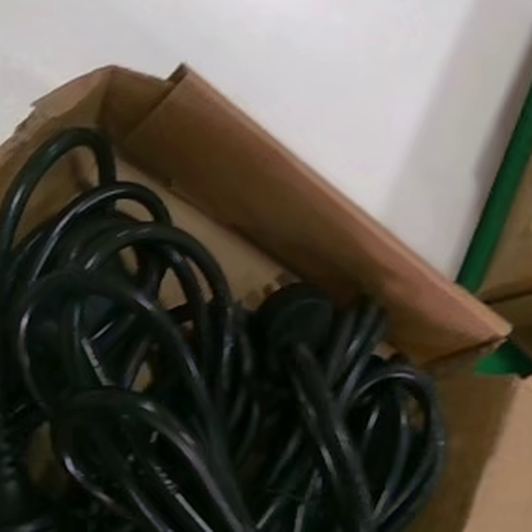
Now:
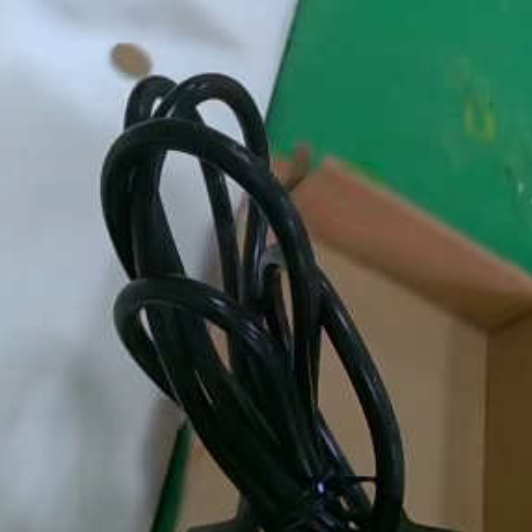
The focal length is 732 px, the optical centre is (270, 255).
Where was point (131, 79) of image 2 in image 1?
out of view
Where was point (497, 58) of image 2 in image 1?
out of view
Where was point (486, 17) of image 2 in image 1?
out of view
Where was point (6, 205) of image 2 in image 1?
out of view
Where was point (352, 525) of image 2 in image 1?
on the gripper
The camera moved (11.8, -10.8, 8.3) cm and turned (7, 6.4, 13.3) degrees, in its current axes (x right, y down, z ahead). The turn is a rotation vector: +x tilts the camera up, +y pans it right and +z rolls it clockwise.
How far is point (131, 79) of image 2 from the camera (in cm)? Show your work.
Match in image 1: out of view, so can't triangulate
Depth by eye ≈ 42.7 cm
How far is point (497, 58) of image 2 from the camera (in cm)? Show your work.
Match in image 1: out of view, so can't triangulate
Depth by eye ≈ 65.5 cm
